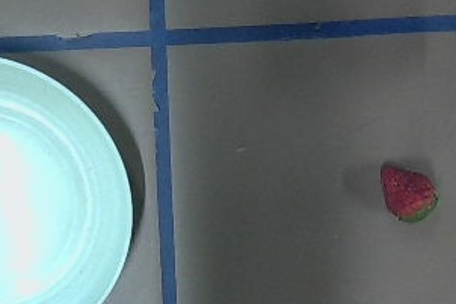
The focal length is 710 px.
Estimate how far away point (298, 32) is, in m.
0.44
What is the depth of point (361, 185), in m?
0.46
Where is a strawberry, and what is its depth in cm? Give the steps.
Position in the image: (408, 192)
Edges: (384, 193), (435, 193)
Span in pixels = 435 − 384 = 51 px
Actual span ≈ 3.0 cm
Distance = focal length × actual span / span in pixels = 710 × 3.0 / 51 = 41.8 cm
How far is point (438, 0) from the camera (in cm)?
43.6
